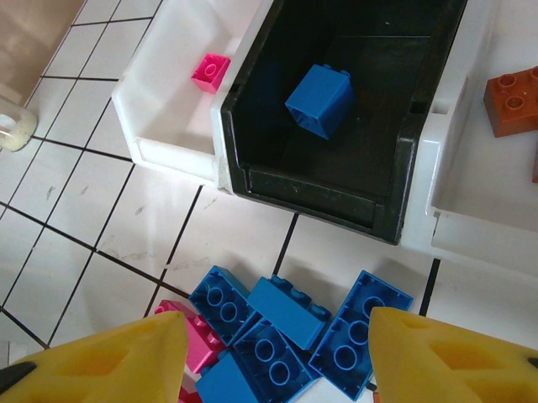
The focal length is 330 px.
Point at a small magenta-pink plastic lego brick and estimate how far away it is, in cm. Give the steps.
Position in the image: (208, 75)
Edge pixels: (202, 88), (218, 55)
Size in pixels = sqrt((218 - 202)^2 + (88 - 55)^2) = 37 px
Physical size ≈ 3.5 cm
Depth = focal length * physical size / size in pixels = 330 * 3.5 / 37 = 31.2 cm
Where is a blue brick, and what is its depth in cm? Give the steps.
Position in the image: (340, 357)
Edge pixels: (332, 383), (388, 284)
Size in pixels = sqrt((388 - 332)^2 + (383 - 284)^2) = 114 px
Physical size ≈ 6.3 cm
Depth = focal length * physical size / size in pixels = 330 * 6.3 / 114 = 18.2 cm
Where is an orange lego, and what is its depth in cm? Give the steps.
Position in the image: (510, 96)
Edge pixels: (508, 74), (521, 132)
Size in pixels = sqrt((521 - 508)^2 + (132 - 74)^2) = 59 px
Physical size ≈ 3.5 cm
Depth = focal length * physical size / size in pixels = 330 * 3.5 / 59 = 19.6 cm
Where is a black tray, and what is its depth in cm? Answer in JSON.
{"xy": [363, 197], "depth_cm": 18.8}
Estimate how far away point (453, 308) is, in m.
0.190
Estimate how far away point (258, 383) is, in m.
0.195
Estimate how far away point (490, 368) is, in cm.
6.3
